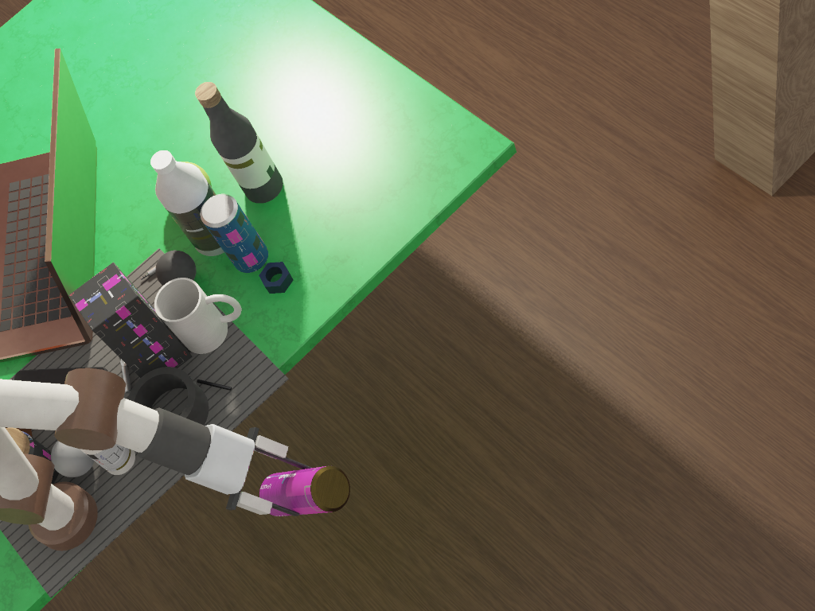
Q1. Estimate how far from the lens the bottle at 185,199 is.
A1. About 167 centimetres.

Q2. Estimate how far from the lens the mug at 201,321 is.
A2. About 165 centimetres.

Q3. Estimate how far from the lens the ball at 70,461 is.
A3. About 163 centimetres.

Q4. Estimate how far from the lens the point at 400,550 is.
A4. About 239 centimetres.

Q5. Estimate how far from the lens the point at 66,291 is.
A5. About 164 centimetres.

